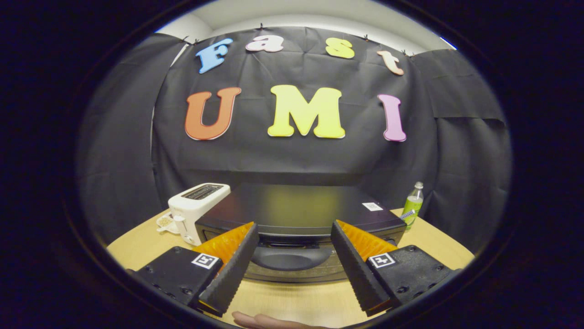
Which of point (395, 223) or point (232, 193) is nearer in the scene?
point (395, 223)

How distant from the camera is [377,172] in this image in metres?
0.636

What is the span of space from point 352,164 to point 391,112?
0.404 m

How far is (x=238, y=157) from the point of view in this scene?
1.940ft

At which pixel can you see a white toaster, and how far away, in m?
(194, 210), 0.254 m

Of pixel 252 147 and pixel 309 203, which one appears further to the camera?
pixel 252 147

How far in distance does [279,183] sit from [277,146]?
175 millimetres

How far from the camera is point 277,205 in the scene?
0.858ft

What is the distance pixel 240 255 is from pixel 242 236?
0.032 metres

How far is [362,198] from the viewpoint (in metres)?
0.295

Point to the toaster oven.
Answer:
(299, 214)

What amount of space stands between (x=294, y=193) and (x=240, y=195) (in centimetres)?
12.2

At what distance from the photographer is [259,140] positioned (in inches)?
23.57

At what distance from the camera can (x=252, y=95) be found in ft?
1.906

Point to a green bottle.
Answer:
[413, 205]

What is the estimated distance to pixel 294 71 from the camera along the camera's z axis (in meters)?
0.582

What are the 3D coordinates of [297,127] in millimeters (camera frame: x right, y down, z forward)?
(5, -192, 613)

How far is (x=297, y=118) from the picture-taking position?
0.609m

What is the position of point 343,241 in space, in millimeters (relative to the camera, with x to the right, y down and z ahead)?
(39, 71, 101)

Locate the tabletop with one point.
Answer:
(296, 301)

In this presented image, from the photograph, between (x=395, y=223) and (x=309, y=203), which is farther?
(x=309, y=203)
